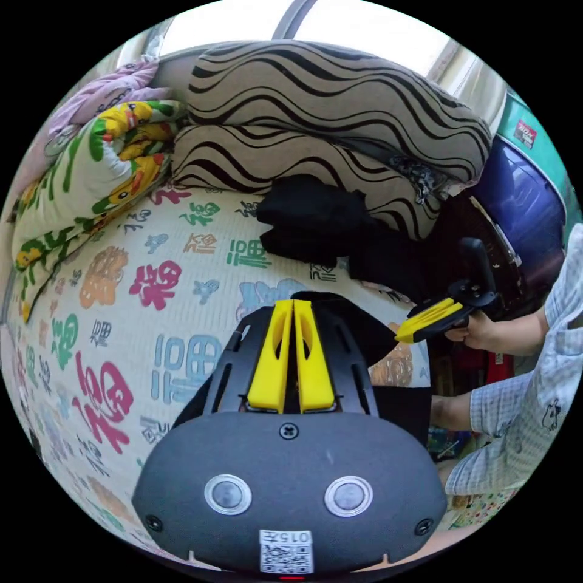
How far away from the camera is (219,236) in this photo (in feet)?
1.331

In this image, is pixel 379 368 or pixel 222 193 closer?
pixel 379 368

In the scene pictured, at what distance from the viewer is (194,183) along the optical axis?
17.19 inches

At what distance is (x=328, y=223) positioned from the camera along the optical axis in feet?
1.087

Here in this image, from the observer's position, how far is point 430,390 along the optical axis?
0.380m

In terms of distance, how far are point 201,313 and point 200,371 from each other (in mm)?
116

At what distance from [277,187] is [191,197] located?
0.300 m

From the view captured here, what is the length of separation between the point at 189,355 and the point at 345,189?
633mm

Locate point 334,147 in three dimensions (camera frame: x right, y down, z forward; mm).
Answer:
(125, -461, 389)

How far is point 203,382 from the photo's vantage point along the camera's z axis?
265mm

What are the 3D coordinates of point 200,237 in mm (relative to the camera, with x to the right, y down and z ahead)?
(-244, -158, 390)

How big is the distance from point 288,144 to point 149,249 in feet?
1.602

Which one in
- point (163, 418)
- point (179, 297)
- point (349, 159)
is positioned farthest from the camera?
point (349, 159)

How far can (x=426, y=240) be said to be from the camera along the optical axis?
0.605 meters

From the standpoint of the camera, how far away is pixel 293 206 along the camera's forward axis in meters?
0.336

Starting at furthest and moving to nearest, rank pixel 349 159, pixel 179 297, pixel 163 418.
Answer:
1. pixel 349 159
2. pixel 179 297
3. pixel 163 418

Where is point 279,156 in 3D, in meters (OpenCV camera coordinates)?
(-0.043, -0.426, 0.405)

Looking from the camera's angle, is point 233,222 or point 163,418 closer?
point 163,418

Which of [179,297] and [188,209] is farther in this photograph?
[188,209]

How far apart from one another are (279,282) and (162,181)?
0.598 metres

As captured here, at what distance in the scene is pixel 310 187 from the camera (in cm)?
37.9

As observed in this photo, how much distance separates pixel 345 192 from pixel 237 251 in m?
0.303

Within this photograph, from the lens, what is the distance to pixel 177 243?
1.201 ft
